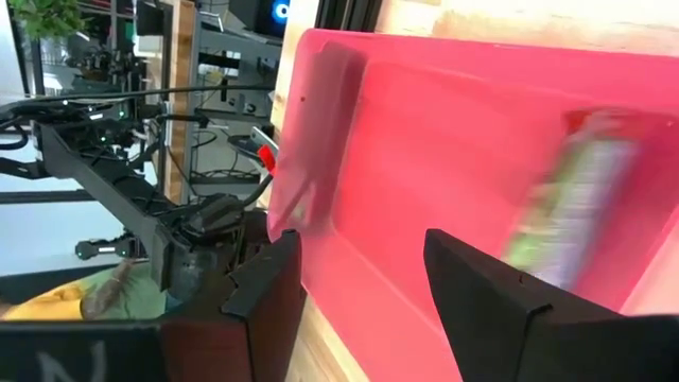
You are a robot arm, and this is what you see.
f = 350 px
1. sideways move needed to align with the pink bin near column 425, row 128?
Right: 55 mm
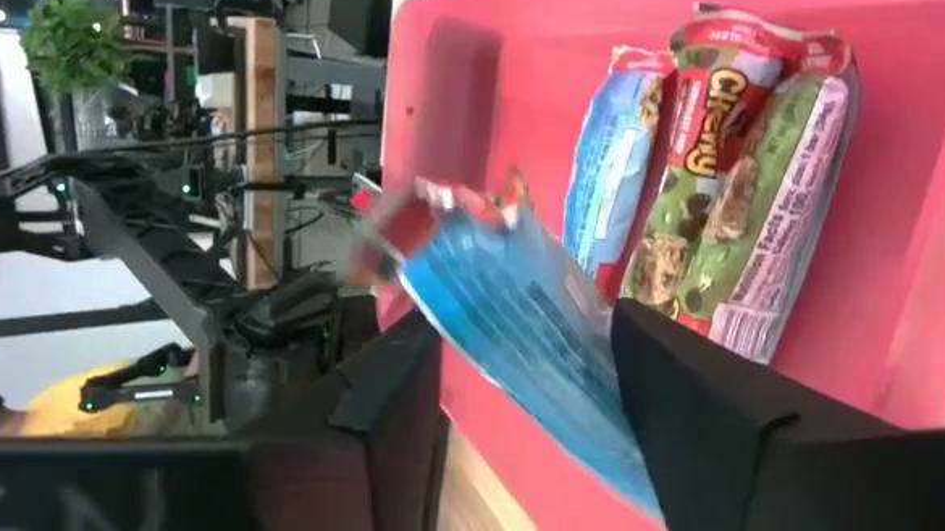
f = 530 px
2. sideways move needed to align with the Chewy bar near column 622, row 118?
Right: 42 mm
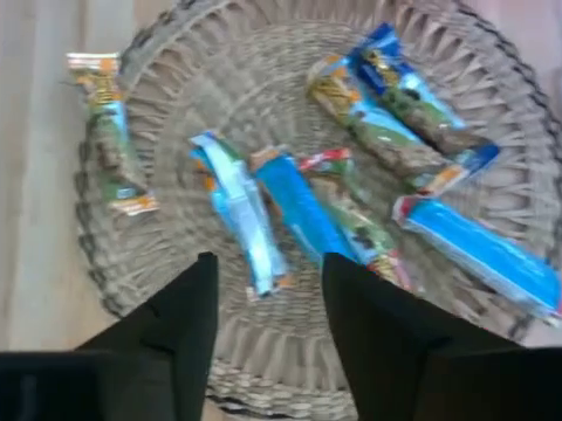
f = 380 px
3. sideways move needed to align with the Chewy bar near column 516, row 274?
Right: 170 mm
